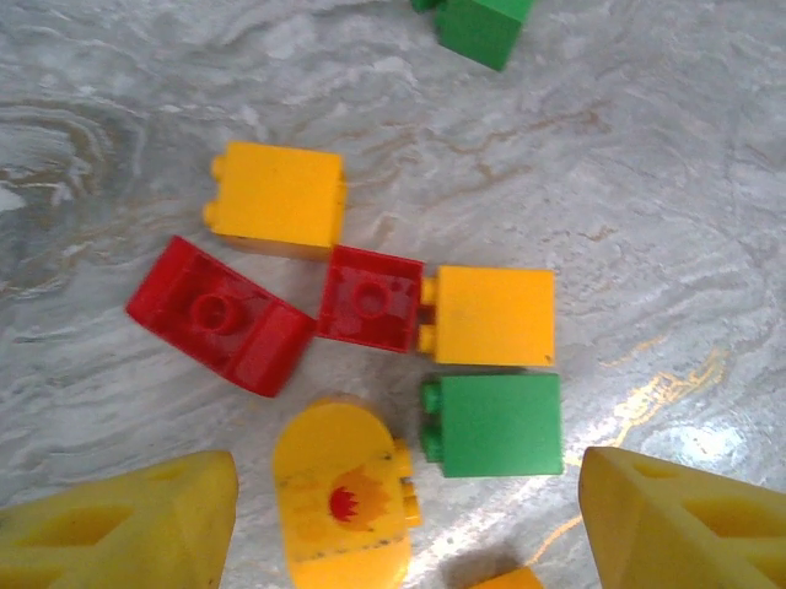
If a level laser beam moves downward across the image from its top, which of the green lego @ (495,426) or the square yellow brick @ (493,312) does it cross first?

the square yellow brick

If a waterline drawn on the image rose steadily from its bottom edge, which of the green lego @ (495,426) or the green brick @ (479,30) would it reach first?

the green lego

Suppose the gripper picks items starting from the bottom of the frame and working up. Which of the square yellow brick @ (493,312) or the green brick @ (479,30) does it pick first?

the square yellow brick

